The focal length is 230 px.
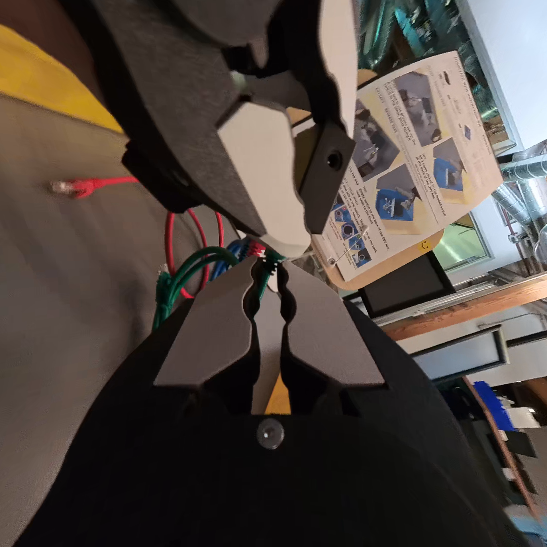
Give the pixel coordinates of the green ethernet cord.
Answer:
(267, 270)

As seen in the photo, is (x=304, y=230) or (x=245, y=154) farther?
(x=304, y=230)

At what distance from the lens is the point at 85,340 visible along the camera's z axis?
17.3 cm

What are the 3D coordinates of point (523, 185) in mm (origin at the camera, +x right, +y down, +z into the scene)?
(2789, -986, 2557)

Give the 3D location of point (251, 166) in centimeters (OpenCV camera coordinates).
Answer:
(-0.7, -3.2, 6.9)

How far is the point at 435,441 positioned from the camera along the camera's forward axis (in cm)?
5.2

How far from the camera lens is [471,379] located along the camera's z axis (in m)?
4.656

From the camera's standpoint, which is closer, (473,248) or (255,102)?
(255,102)

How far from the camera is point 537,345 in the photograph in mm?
4187

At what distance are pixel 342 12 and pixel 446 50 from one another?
171.25 inches

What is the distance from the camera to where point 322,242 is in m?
0.397

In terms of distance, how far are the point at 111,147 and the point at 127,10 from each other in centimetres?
31.3

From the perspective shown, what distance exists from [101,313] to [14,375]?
0.200 feet

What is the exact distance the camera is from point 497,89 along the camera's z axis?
199.2cm

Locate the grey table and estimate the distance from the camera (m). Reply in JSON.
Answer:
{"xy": [74, 296], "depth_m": 0.179}

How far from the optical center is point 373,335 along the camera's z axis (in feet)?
0.260

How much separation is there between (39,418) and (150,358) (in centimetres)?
13.5

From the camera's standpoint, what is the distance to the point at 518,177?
2.355 m

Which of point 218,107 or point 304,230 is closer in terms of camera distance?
point 218,107
